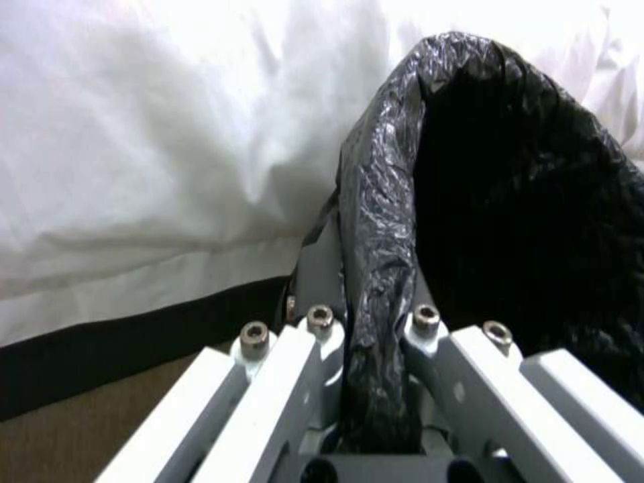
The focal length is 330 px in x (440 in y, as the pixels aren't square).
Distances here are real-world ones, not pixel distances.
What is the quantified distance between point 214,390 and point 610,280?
0.234 meters

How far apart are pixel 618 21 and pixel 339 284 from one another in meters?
0.472

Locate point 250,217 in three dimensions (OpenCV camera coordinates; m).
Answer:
(-0.039, -0.009, 0.184)

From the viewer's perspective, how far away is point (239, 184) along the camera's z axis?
171mm

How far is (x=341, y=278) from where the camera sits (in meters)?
0.106

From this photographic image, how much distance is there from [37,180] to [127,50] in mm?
50

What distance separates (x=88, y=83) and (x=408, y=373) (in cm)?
13.1

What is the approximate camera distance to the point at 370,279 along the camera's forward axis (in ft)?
0.304

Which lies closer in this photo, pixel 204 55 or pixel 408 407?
pixel 408 407

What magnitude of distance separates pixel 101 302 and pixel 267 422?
16.5 cm

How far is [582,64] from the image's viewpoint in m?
0.337

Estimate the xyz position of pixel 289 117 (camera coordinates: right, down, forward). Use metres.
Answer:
(-0.016, -0.046, 0.169)

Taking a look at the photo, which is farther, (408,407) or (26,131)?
(26,131)

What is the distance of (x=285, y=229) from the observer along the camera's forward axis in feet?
0.680

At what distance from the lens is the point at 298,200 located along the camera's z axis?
0.647 ft

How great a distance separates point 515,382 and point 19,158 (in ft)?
0.529

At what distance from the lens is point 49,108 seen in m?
0.114

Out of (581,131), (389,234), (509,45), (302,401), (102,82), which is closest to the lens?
(302,401)

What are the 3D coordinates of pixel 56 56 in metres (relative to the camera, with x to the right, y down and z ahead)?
(-0.088, -0.045, 0.109)

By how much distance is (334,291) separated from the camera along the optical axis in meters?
0.102

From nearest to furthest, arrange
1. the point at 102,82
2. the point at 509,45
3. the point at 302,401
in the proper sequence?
the point at 302,401 < the point at 102,82 < the point at 509,45

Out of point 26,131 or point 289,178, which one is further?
point 289,178

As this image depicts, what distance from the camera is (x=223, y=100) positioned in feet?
0.484
